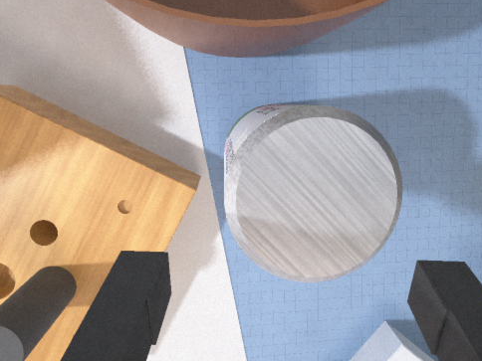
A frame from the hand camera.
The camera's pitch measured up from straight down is 12°.
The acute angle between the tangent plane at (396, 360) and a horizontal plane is 1°.
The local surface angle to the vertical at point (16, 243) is 90°.
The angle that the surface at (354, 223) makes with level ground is 0°.
